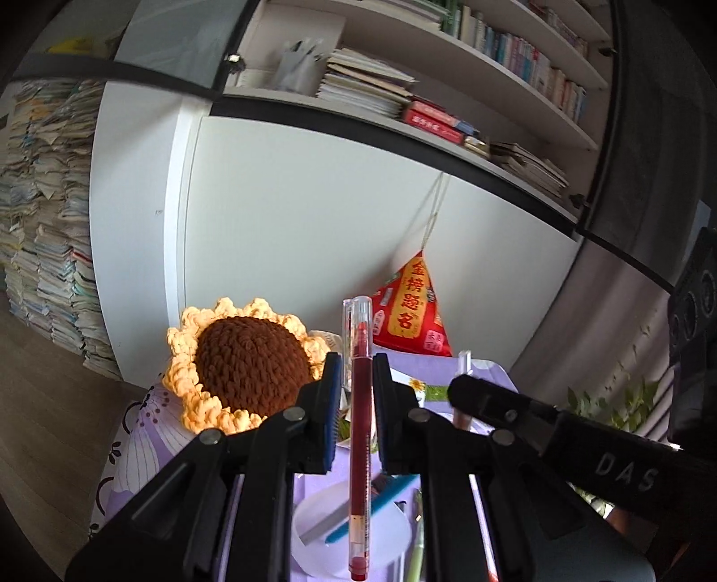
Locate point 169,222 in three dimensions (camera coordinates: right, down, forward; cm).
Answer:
(-37.7, -13.8, 43.7)

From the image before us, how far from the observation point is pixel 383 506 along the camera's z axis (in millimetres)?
139

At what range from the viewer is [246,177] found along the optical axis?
1.522ft

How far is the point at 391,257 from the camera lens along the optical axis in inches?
23.52

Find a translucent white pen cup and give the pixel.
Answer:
(314, 537)

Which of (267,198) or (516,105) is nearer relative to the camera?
(267,198)

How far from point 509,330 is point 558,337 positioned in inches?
7.97

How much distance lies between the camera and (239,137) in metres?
0.422

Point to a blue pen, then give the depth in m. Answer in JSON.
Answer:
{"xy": [377, 506], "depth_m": 0.139}

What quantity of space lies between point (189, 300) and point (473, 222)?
697 millimetres

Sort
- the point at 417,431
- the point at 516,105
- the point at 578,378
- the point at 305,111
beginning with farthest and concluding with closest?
the point at 578,378 → the point at 516,105 → the point at 305,111 → the point at 417,431

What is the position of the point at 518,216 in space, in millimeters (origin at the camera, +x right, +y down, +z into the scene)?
(396, -189, 589)

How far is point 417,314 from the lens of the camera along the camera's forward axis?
50.8 centimetres

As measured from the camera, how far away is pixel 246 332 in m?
0.265

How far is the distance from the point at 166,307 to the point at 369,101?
62.8cm

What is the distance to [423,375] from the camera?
42.0 centimetres

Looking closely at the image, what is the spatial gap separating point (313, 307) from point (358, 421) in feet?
1.760

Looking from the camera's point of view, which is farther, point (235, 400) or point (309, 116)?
point (309, 116)

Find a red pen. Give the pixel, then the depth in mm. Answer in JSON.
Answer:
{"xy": [359, 447], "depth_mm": 100}

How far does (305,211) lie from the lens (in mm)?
518

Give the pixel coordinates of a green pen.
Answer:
[416, 551]
